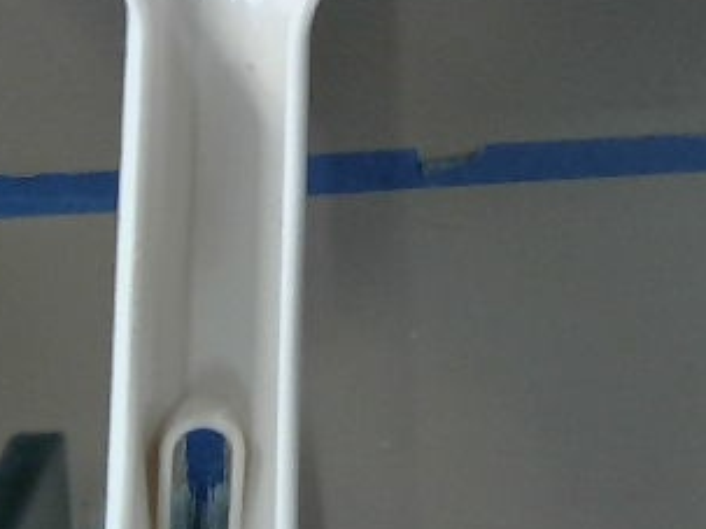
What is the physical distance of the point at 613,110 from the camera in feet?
0.871

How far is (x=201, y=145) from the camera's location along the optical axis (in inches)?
7.23

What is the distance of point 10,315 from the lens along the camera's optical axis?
256mm

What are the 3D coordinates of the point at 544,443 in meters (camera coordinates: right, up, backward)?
(0.049, -0.046, -0.287)

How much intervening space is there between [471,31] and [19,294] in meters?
0.123

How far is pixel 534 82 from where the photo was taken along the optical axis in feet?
0.854

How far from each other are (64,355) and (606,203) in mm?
137

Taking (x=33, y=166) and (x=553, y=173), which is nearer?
(x=33, y=166)

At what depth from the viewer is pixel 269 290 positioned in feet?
0.610

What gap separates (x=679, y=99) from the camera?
0.876 feet

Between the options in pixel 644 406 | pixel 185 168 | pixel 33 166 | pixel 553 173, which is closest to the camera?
pixel 185 168

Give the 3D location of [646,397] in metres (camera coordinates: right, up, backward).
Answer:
(0.076, -0.034, -0.288)

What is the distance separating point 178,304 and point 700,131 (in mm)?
149

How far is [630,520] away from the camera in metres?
0.298

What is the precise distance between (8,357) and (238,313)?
0.096 metres

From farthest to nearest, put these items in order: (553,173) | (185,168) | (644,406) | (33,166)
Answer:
(644,406) → (553,173) → (33,166) → (185,168)

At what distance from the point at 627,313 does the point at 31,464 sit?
0.602 feet

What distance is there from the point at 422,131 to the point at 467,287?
41 millimetres

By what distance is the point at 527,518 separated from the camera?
0.293m

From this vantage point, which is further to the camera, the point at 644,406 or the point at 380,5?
the point at 644,406

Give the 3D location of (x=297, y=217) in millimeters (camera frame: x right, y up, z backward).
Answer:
(-10, 8, -185)

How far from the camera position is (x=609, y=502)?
29.5cm

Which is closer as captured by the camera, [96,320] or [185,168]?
[185,168]
